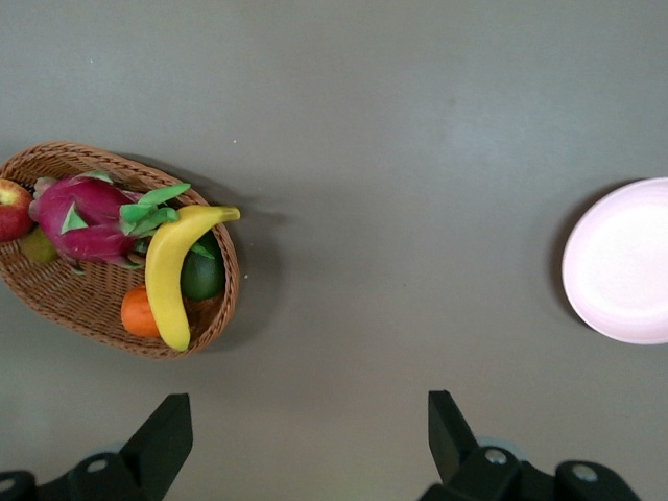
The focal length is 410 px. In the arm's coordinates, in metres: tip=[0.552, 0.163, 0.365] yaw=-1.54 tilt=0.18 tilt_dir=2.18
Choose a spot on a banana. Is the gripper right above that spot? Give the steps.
Banana: at (172, 270)
Where the gripper would land: (367, 238)
Error right in the image ≈ -0.209 m
Error up in the image ≈ -0.020 m
Image right, in the arm's axes = (cos(yaw), sin(yaw)) = (cos(-1.54), sin(-1.54)) = (0.031, -1.000)
Image up, in the arm's axes = (-sin(yaw), cos(yaw)) = (1.000, 0.031)
Move = error right * image right + error up * image up = -0.209 * (0.031, -1.000) + (-0.020) * (1.000, 0.031) = (-0.026, 0.208) m
Goal = tip + move = (0.552, 0.163) + (-0.026, 0.208) = (0.526, 0.371) m
Distance to move = sqrt((-0.026)^2 + 0.208^2) = 0.210 m
Lined up (within 0.02 m)? 0.210 >= 0.02, so no
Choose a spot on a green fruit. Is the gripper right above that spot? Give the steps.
Green fruit: at (200, 275)
Where the gripper would land: (367, 238)
Error right in the image ≈ -0.191 m
Error up in the image ≈ -0.032 m
Image right, in the arm's axes = (cos(yaw), sin(yaw)) = (cos(-1.54), sin(-1.54)) = (0.031, -1.000)
Image up, in the arm's axes = (-sin(yaw), cos(yaw)) = (1.000, 0.031)
Move = error right * image right + error up * image up = -0.191 * (0.031, -1.000) + (-0.032) * (1.000, 0.031) = (-0.038, 0.190) m
Goal = tip + move = (0.552, 0.163) + (-0.038, 0.190) = (0.514, 0.353) m
Distance to move = sqrt((-0.038)^2 + 0.190^2) = 0.194 m
Lined up (within 0.02 m)? 0.194 >= 0.02, so no
